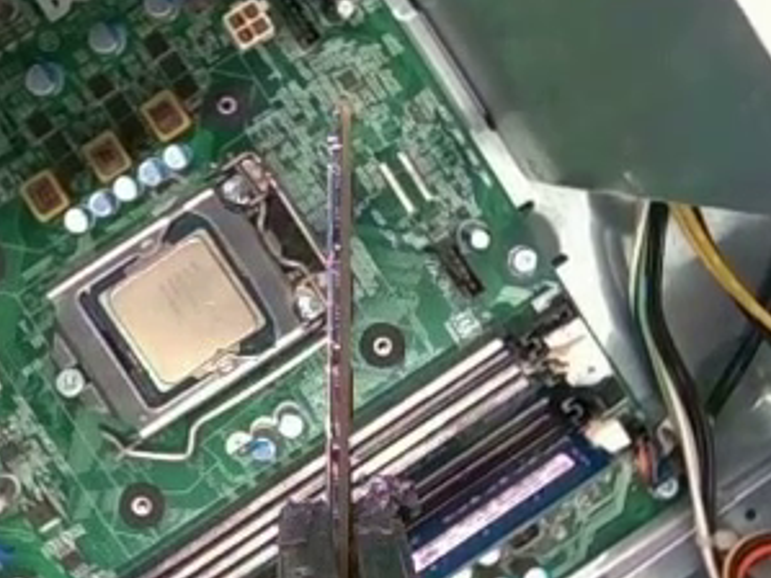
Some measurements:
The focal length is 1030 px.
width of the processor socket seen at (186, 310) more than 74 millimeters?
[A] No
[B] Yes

A

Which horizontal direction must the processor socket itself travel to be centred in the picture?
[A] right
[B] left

A

